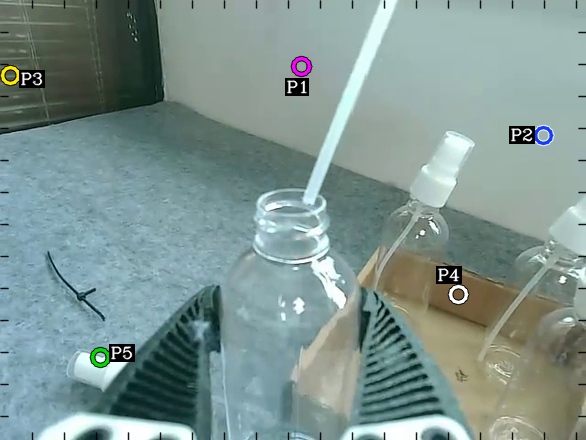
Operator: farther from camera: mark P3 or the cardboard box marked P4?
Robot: mark P3
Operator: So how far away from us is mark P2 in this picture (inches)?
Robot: 15.6 in
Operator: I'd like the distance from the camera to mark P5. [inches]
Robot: 9.8 in
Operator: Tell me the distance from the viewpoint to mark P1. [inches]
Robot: 21.0 in
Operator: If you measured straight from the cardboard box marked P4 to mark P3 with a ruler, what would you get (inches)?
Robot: 24.3 in
